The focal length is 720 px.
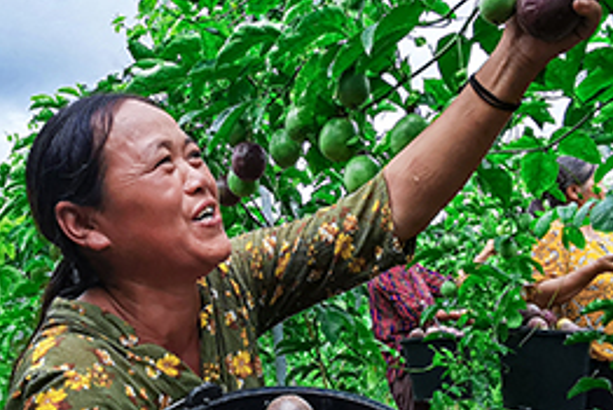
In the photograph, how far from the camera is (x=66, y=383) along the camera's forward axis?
1.08 metres

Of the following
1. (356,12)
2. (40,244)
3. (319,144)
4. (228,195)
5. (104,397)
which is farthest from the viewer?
(40,244)

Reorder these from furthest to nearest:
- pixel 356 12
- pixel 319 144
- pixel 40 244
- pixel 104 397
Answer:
pixel 40 244, pixel 319 144, pixel 356 12, pixel 104 397

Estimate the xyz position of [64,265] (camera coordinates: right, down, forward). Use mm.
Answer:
(-500, 129, 1508)

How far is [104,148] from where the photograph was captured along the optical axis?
4.31ft

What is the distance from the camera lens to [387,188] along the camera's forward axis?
148 centimetres

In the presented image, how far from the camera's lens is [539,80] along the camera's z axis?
146cm

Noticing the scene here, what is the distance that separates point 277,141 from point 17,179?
1754 millimetres

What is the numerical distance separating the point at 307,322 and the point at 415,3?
1.69 m

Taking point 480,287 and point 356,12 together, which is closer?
point 356,12

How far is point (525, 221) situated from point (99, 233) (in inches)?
65.4

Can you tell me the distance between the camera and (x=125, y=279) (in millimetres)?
1371

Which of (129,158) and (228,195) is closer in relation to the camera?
(129,158)

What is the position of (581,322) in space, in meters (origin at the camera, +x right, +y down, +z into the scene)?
(1.16, 0.50, 2.96)

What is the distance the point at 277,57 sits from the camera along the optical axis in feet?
4.77

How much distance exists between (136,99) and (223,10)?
1131 millimetres

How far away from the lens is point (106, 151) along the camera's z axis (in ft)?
4.31

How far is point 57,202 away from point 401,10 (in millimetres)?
705

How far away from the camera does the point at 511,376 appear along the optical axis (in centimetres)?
271

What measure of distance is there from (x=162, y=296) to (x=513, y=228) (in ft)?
6.02

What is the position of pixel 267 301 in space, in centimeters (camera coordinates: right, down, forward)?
(-9, 22, 161)

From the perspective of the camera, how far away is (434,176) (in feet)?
4.64

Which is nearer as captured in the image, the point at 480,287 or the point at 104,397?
the point at 104,397
